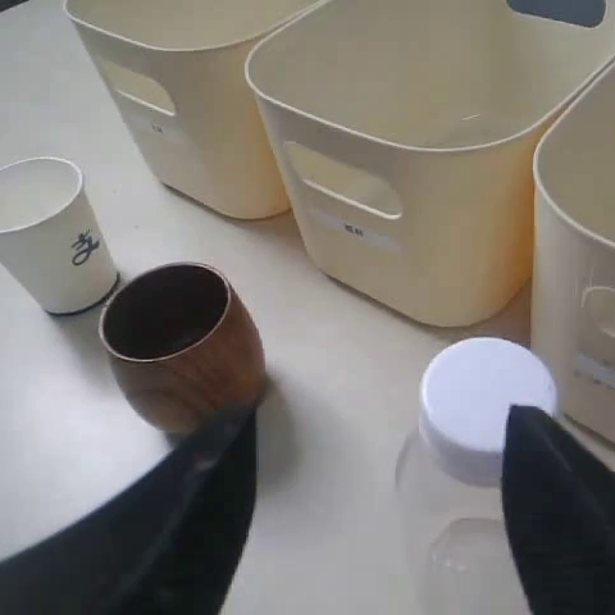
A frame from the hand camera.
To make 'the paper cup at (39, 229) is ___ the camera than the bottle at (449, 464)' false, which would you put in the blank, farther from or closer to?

closer to

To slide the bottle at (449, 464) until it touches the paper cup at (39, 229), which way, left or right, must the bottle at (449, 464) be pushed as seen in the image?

left

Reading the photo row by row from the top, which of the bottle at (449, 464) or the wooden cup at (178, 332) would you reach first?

the wooden cup

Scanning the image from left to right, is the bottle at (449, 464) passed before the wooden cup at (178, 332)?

no

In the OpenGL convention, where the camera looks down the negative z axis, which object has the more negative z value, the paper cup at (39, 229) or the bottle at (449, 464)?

the paper cup

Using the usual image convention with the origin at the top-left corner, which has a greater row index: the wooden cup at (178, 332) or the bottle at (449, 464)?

the bottle

